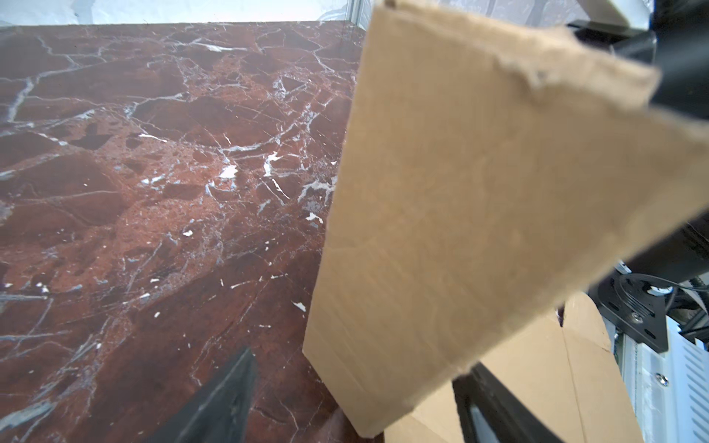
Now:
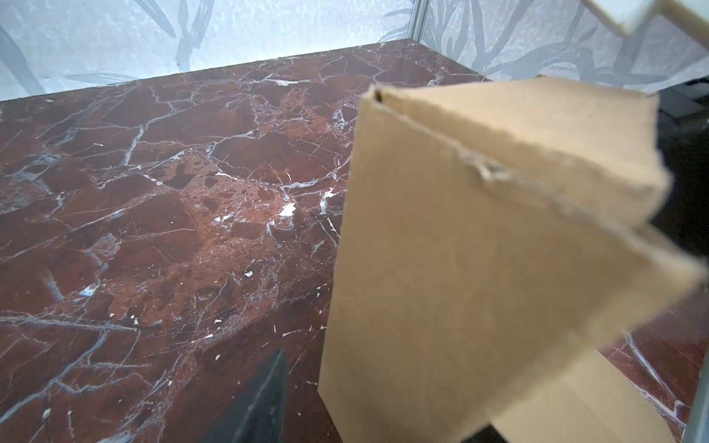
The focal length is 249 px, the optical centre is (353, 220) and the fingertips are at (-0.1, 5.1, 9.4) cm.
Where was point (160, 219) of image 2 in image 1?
[68, 181]
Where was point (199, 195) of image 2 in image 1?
[120, 157]
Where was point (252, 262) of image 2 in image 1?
[190, 222]
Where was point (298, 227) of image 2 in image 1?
[241, 188]
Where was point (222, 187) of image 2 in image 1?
[148, 149]
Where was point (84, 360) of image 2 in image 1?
out of view
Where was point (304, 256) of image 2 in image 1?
[250, 214]
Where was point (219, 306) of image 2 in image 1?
[154, 266]
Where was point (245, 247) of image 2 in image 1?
[182, 208]
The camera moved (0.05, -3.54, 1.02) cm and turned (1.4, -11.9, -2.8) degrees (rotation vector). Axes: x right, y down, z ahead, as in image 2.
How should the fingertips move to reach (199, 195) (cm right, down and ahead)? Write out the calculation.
Match in image 1: (120, 157)
Lens distortion: small
Corrected for the turn = (120, 157) rotated by (-1.4, 11.9, 2.8) degrees = (206, 164)
Parallax in y = 164 - 195 = -31 px
Pixels from centre = 164 - 220 = -56 px
Depth = (focal length * move down - pixels from centre * move ahead) / parallax = (249 * (-3.54) - (-56) * 1.02) / (-31) = (-881.46 - (-57.12)) / (-31) = -824.34 / (-31) = 26.6 cm
Right of the camera: about -16.5 cm
Down from the camera: about -2.5 cm
Offset = (right, down, depth) - fingertips = (-16.5, -2.5, 26.6) - (-0.1, 5.1, 9.4) = (-16.4, -7.6, 17.2) cm
Between the fingers? no
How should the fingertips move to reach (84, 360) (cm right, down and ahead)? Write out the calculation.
Match in image 1: out of view, so can't triangulate
Depth: about 17.4 cm
Right of the camera: about -18.9 cm
Down from the camera: about 9.2 cm
Offset = (right, down, depth) - fingertips = (-18.9, 9.2, 17.4) - (-0.1, 5.1, 9.4) = (-18.8, 4.1, 8.0) cm
Between the fingers? no
